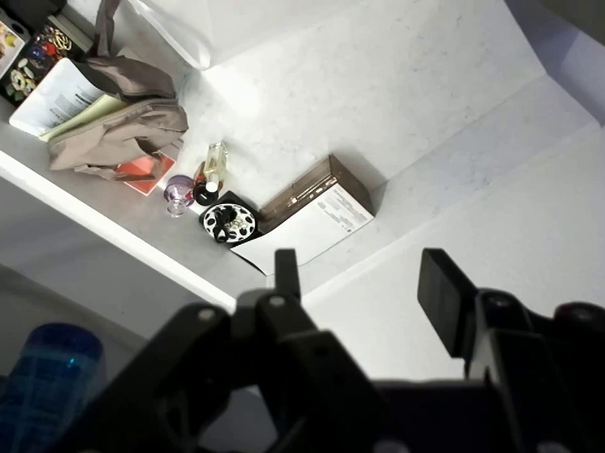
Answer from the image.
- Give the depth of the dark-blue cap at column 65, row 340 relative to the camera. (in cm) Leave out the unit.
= 28.4
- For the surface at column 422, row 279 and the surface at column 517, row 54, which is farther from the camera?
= surface at column 517, row 54
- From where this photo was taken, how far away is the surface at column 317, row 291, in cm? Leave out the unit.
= 95.4
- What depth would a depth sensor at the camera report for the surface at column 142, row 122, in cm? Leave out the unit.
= 63.7
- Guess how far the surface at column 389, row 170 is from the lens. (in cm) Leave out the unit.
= 88.6
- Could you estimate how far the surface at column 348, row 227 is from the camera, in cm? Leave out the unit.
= 91.5
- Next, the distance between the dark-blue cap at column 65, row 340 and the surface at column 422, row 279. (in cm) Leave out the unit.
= 23.1
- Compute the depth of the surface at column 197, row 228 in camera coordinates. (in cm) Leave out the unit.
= 92.1
